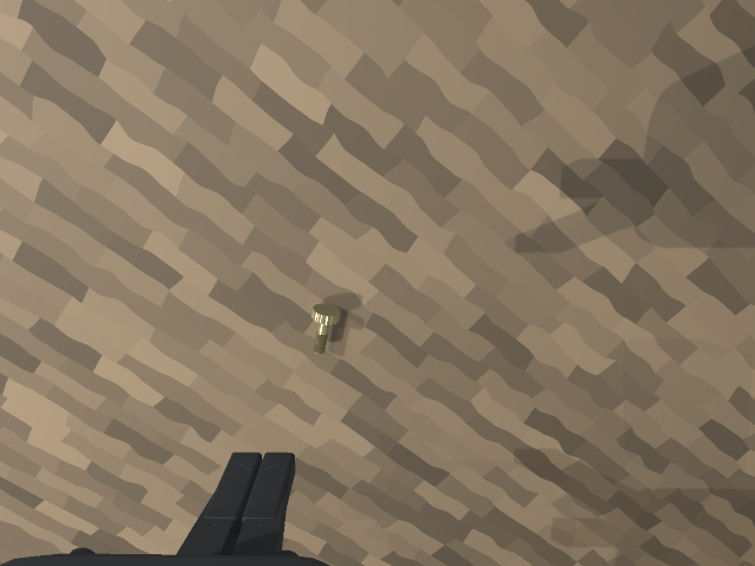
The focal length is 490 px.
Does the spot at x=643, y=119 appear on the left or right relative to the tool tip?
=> Right, that's it.
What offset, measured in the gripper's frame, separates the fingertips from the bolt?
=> 9 mm to the right, 11 mm up and 73 mm forward from the fingertips.
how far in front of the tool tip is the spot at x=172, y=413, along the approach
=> 86 mm in the pointing direction.
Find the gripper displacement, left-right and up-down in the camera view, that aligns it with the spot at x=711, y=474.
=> 196 mm to the right and 78 mm down to line up with the spot at x=711, y=474.
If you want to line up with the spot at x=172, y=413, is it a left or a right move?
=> The answer is left.
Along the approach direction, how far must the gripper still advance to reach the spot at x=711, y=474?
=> Roughly 89 mm ahead of the tips.
